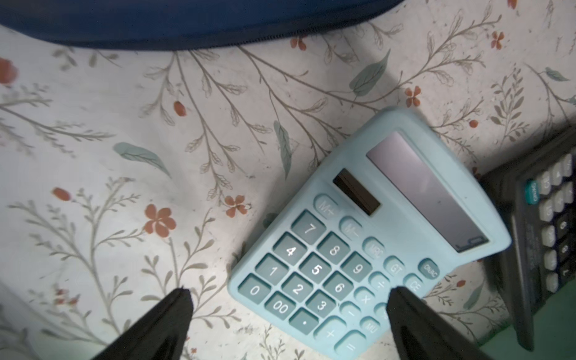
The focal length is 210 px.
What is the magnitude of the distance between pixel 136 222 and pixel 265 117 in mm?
98

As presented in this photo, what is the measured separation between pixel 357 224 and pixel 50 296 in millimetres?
186

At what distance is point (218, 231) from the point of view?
135 mm

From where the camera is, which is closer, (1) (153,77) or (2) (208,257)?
(1) (153,77)

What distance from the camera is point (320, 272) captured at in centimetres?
13.0

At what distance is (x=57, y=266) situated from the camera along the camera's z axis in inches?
4.74

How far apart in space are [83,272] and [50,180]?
0.053 meters

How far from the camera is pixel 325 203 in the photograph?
4.71 inches

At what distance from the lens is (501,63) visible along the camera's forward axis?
0.155 m

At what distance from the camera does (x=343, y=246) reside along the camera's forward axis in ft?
0.417

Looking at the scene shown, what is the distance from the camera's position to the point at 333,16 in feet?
0.344

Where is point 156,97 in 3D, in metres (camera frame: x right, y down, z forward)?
(-0.073, -0.043, 0.116)

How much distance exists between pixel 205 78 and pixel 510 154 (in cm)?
23.8

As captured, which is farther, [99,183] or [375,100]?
[375,100]

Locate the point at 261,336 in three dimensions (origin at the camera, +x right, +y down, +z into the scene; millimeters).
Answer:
(-20, 109, 156)

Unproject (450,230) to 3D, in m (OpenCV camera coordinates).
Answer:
(0.099, 0.028, 0.127)

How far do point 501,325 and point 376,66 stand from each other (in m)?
0.261

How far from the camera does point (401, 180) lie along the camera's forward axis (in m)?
0.116

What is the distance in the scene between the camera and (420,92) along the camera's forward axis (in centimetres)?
14.7

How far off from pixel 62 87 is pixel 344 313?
0.667 feet
